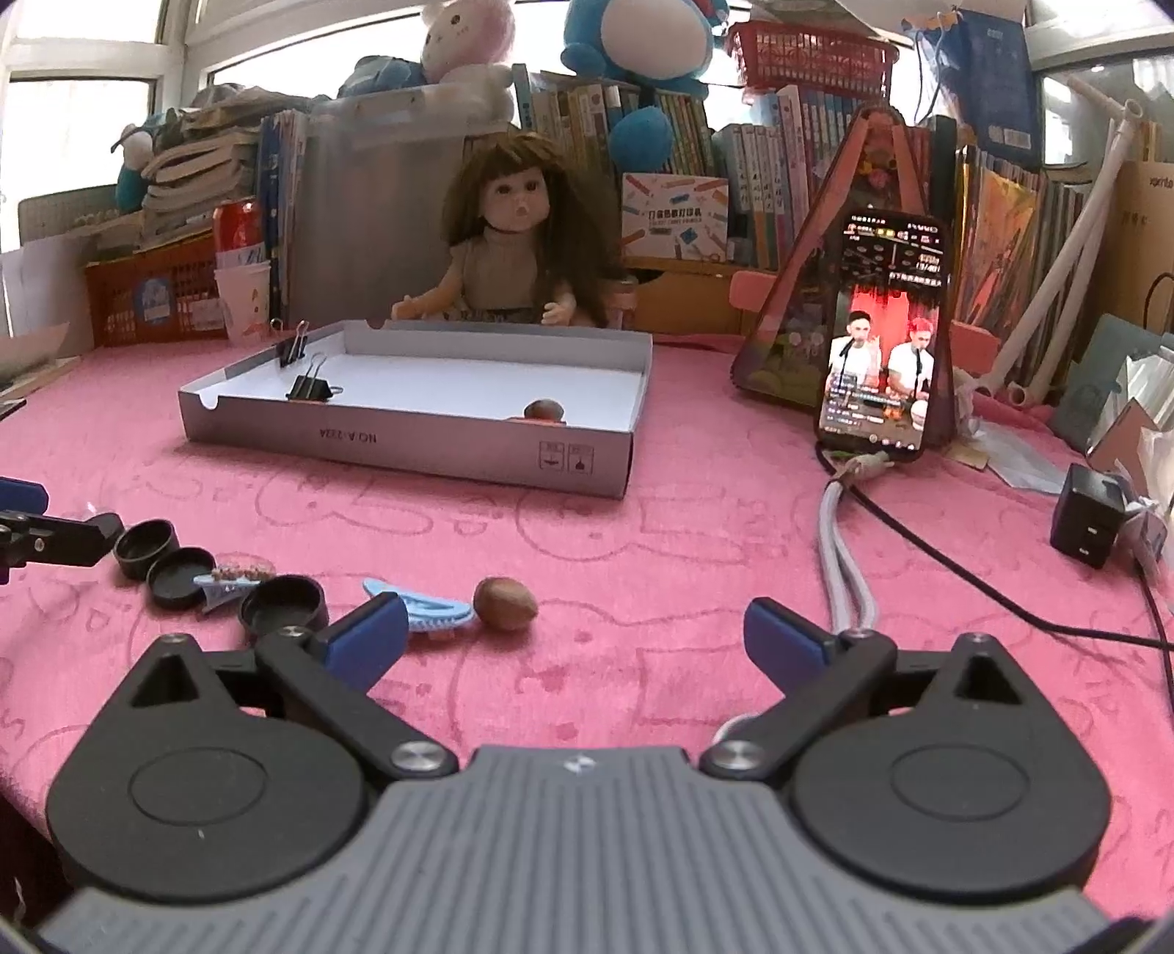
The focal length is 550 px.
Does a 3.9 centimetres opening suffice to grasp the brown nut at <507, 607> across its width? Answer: yes
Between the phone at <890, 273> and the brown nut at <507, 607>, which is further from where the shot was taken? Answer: phone
